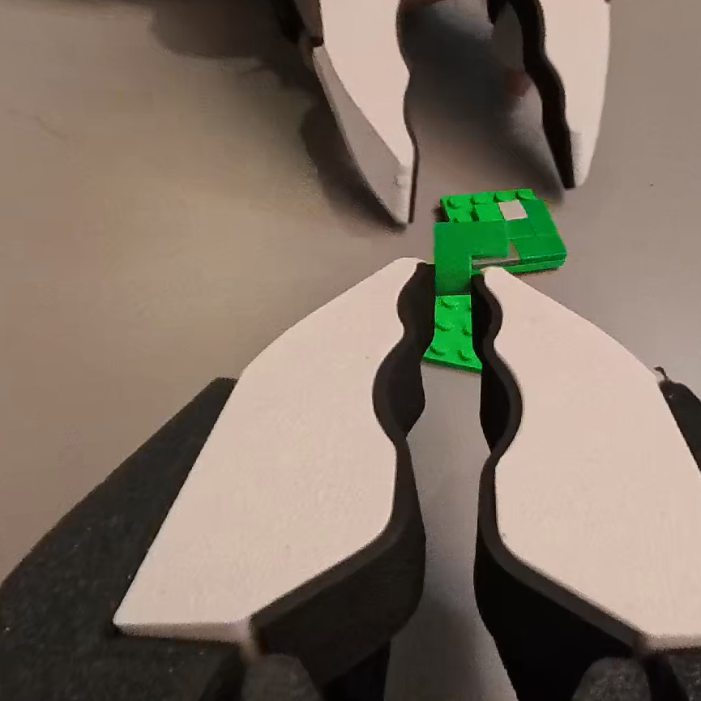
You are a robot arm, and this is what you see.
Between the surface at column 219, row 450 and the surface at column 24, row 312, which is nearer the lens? the surface at column 219, row 450
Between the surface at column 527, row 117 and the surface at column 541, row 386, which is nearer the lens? the surface at column 541, row 386
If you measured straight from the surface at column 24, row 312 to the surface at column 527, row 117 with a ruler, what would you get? approximately 18 cm
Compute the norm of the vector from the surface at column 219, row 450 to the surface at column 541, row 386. approximately 4 cm
